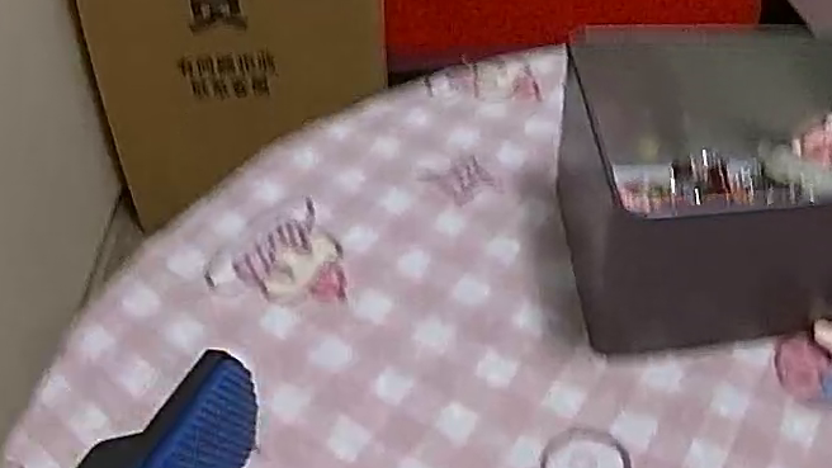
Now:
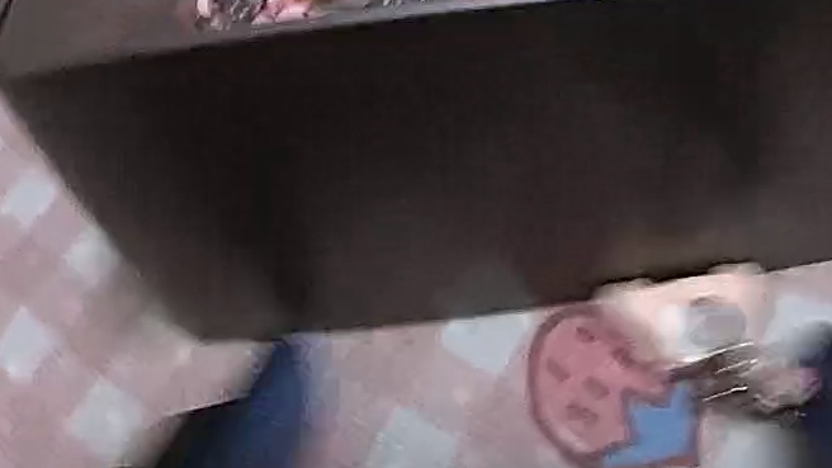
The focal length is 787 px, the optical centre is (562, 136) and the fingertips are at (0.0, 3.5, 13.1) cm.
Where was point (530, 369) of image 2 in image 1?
[776, 363]
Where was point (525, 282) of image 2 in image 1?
[774, 322]
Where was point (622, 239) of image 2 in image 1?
[813, 304]
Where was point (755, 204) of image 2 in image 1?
out of view
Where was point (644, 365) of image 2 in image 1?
[826, 360]
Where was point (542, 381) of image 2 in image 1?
[782, 368]
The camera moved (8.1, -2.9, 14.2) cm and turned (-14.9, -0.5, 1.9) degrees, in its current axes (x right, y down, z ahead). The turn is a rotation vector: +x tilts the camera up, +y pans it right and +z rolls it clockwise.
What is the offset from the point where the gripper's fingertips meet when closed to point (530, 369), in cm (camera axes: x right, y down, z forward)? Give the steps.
In image 1: (776, 363)
Lens distortion: too large to triangulate
Depth ≈ 12.1 cm
Right of the camera = (x - centre x) · depth / focal length = (530 - 562) · 12.1 / 787 = -0.5 cm
Down from the camera = (y - centre y) · depth / focal length = (369 - 136) · 12.1 / 787 = 3.6 cm
Offset = (right, down, depth) - fingertips = (-0.5, 3.6, 12.1) - (0.0, 3.5, 13.1) = (-0.5, 0.1, -1.0) cm
Is that point where the fingertips would close? yes
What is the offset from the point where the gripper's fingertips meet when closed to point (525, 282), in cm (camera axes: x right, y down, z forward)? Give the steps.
In image 1: (774, 322)
Lens distortion: too large to triangulate
Depth ≈ 12.0 cm
Right of the camera = (x - centre x) · depth / focal length = (525 - 562) · 12.0 / 787 = -0.6 cm
Down from the camera = (y - centre y) · depth / focal length = (282 - 136) · 12.0 / 787 = 2.2 cm
Offset = (right, down, depth) - fingertips = (-0.6, 2.2, 12.0) - (0.0, 3.5, 13.1) = (-0.6, -1.3, -1.1) cm
Is that point where the fingertips would close? maybe
